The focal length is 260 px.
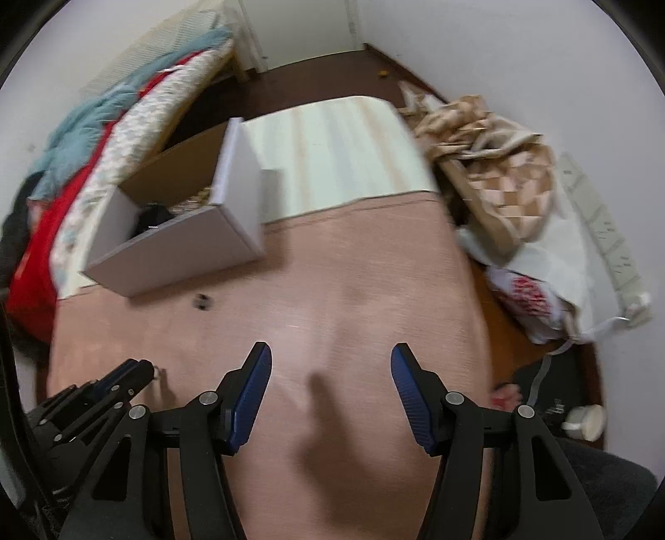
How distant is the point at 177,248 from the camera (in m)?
0.16

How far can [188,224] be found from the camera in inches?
5.68

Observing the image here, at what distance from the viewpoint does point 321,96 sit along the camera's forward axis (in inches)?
44.77

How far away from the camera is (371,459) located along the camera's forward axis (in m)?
0.13

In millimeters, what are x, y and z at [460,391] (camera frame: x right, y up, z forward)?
(81, -68, 135)

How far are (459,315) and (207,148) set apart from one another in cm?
26.2

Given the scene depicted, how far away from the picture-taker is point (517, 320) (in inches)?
19.34

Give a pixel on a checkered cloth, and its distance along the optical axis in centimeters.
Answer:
(491, 166), 49.2 centimeters

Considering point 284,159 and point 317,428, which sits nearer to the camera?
point 317,428

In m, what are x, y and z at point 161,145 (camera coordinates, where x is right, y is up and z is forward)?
(-0.533, 0.431, 0.587)

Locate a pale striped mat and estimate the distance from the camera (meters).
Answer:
(333,158), 0.233 meters

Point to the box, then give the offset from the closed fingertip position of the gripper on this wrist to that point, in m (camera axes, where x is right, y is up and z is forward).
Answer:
(175, 254), offset (-0.119, 0.058, 0.039)

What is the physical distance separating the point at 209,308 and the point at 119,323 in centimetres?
13.2

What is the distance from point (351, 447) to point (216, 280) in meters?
0.16

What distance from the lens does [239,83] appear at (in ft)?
5.06

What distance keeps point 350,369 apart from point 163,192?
270mm

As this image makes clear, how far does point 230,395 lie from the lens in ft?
0.24

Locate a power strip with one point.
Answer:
(603, 224)

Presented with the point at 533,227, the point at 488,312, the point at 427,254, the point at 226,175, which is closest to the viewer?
the point at 226,175

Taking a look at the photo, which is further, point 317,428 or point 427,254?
point 427,254

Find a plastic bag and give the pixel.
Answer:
(536, 291)

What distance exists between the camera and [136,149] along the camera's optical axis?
0.45m

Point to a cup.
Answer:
(586, 422)
